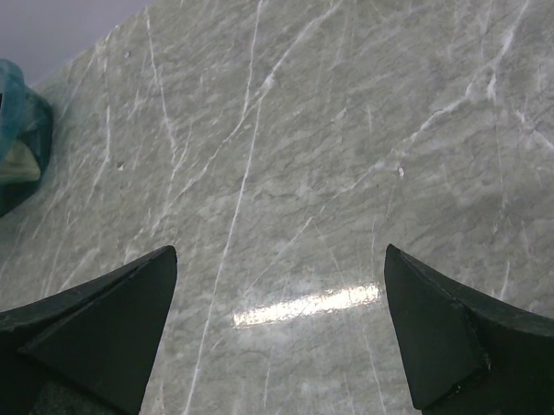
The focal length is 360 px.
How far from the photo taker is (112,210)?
0.464 metres

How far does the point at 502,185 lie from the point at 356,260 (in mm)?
117

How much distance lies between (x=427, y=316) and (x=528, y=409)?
39 mm

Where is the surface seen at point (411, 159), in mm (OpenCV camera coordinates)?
(107, -38, 283)

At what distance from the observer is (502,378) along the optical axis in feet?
0.207

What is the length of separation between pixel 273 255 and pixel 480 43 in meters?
0.245

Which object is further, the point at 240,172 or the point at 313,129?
the point at 240,172

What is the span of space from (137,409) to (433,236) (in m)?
0.217

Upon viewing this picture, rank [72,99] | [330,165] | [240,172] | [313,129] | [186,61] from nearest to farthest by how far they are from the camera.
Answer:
[330,165], [313,129], [240,172], [186,61], [72,99]

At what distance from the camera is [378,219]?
282 millimetres

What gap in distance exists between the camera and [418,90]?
0.298 m

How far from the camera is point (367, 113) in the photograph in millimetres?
316

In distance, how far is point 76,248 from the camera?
18.91 inches

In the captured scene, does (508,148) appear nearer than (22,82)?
Yes

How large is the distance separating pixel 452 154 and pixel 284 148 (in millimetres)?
153

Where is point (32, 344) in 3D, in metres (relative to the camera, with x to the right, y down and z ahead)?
(-0.046, 0.026, 0.069)

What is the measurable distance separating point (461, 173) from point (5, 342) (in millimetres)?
273

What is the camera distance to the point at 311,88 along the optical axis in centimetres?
35.7

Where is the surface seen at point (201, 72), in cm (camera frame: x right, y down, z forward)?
(-9.4, -16.9, 45.6)

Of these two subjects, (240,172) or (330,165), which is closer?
(330,165)

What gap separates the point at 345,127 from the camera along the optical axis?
323 mm

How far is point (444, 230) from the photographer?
0.254 m

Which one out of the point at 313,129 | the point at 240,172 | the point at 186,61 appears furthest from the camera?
the point at 186,61
